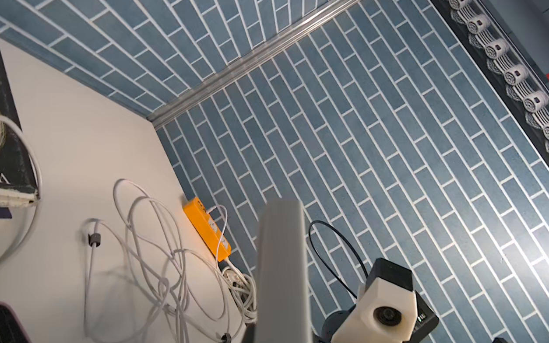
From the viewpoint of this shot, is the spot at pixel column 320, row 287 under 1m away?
Yes.
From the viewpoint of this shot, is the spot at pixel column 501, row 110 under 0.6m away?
No.
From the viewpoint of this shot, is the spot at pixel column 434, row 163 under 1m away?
Yes.
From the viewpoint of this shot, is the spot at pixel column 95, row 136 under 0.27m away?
No.
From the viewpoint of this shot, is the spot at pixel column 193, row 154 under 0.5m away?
No.
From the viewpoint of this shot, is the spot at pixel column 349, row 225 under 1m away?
Yes.
